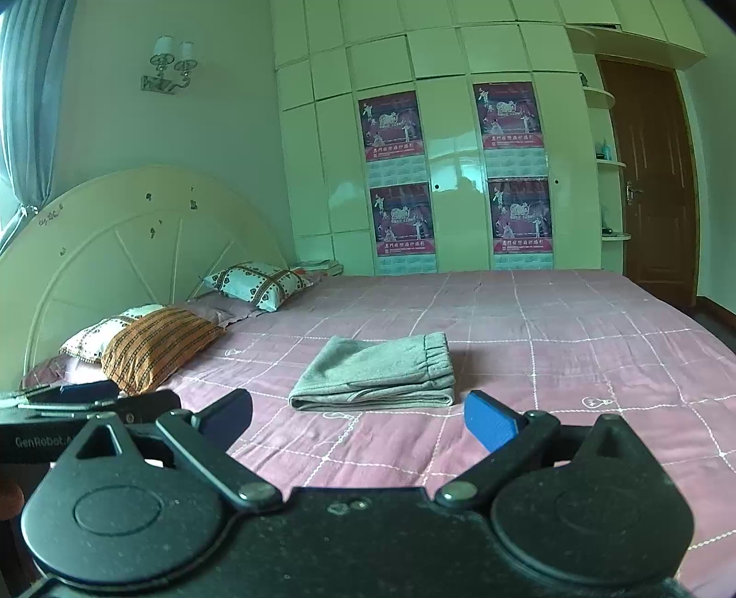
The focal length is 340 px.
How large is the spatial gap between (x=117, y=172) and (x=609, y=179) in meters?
2.94

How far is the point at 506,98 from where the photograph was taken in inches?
65.37

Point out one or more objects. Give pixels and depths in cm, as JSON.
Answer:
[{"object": "cream headboard", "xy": [129, 248], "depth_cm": 113.7}]

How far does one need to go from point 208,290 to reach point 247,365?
85.9 cm

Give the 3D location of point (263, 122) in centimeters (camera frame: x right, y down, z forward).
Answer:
(-67.7, -130.3, 196.2)

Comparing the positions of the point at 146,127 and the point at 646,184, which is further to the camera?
the point at 646,184

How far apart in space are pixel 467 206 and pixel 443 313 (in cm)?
124.7

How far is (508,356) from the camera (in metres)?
0.69

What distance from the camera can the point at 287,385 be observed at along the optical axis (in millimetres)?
707

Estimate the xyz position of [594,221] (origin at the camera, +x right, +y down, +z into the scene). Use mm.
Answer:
(1434, -601, 1738)

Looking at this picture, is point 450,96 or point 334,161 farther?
point 334,161

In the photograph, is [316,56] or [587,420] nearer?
[587,420]

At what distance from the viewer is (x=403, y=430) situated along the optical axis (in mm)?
477

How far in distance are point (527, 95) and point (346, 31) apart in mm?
1281

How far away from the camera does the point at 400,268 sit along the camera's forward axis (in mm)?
2244

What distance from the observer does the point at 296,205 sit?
231.8 centimetres

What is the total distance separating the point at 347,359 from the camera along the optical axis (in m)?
0.72

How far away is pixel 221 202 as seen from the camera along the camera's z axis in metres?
1.66
